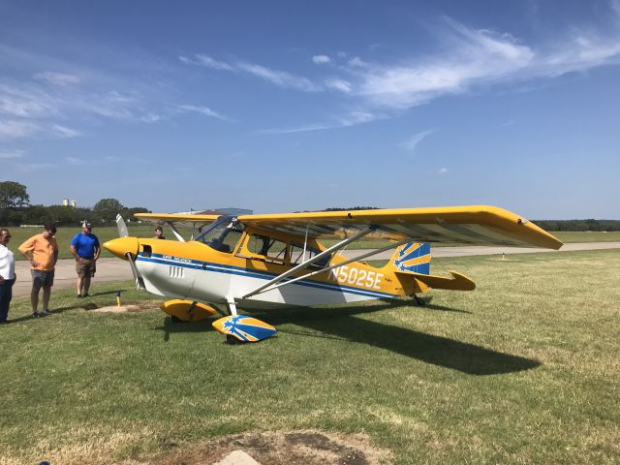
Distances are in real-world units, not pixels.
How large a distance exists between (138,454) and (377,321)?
19.7 ft

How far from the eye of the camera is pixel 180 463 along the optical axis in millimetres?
3312

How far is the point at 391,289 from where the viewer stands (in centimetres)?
964

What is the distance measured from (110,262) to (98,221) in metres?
56.6

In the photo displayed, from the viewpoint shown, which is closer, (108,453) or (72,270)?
(108,453)

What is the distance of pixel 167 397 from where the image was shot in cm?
456

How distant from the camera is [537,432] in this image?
398cm

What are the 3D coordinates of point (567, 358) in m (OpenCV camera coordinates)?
(3.79, 1.86, 6.19)

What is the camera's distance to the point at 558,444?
3.78 metres

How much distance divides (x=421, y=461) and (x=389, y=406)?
3.47ft

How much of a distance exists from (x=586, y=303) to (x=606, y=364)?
519cm

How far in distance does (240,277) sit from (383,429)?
454cm

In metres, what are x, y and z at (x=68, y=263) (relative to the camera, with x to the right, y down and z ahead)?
(-11.69, 1.48, 20.34)

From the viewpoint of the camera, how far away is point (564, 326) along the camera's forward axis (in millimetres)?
8109

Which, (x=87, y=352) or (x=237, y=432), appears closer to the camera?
(x=237, y=432)

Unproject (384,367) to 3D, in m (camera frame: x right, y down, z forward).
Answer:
(1.01, 1.85, 5.76)

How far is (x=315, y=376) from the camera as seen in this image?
5.35 m

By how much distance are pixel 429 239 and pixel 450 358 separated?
1.81 meters

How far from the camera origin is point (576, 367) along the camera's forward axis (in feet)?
19.1

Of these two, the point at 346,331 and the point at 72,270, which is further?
the point at 72,270

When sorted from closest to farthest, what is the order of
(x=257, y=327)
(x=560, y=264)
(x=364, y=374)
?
1. (x=364, y=374)
2. (x=257, y=327)
3. (x=560, y=264)

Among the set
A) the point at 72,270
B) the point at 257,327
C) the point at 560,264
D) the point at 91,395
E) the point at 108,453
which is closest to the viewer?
the point at 108,453

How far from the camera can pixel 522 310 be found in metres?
9.66
